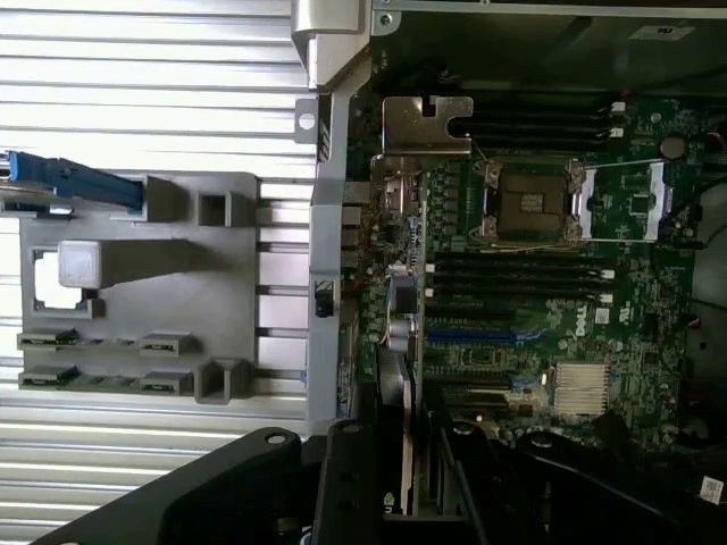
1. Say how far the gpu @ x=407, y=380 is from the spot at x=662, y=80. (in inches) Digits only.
13.1
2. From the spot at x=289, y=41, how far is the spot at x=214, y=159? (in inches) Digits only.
4.9
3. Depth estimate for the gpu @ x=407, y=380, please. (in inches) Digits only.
5.6
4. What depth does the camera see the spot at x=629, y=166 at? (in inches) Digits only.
14.5
